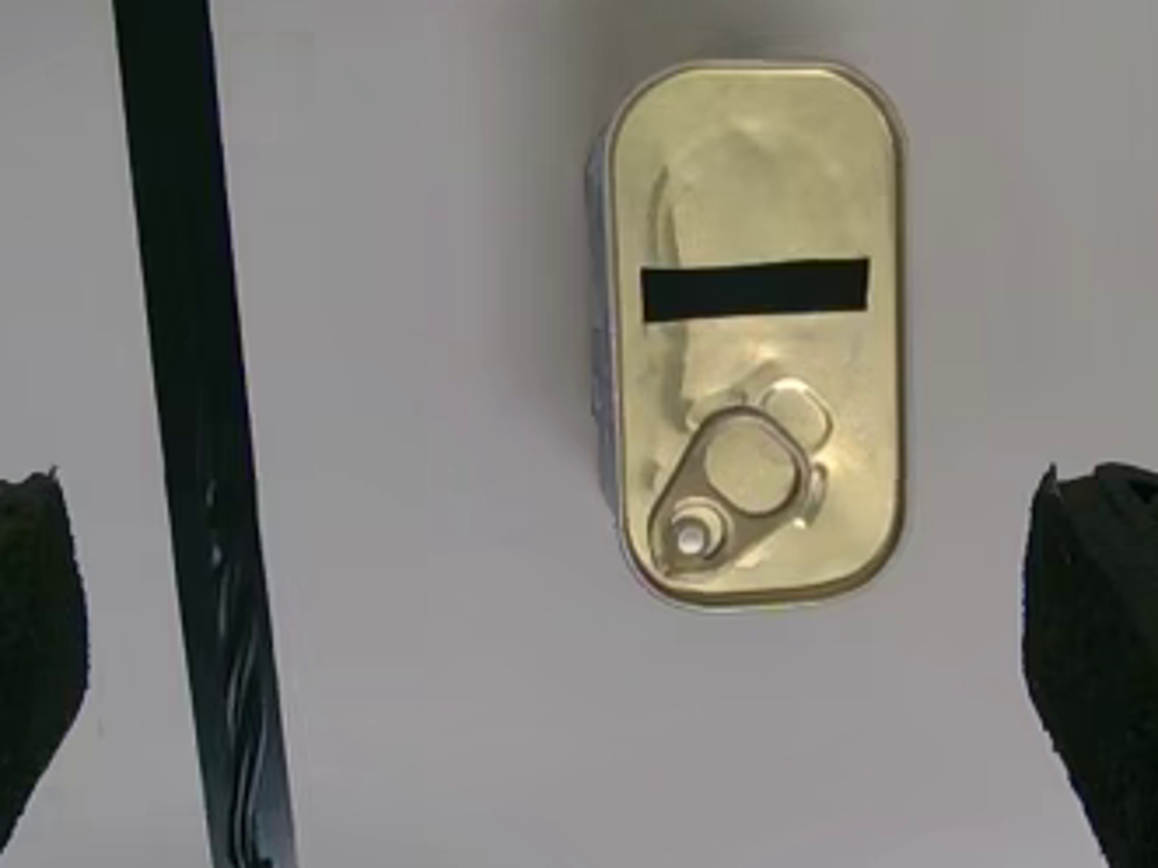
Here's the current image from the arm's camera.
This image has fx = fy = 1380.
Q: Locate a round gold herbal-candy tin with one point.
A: not in frame
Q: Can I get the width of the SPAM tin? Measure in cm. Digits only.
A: 5.8
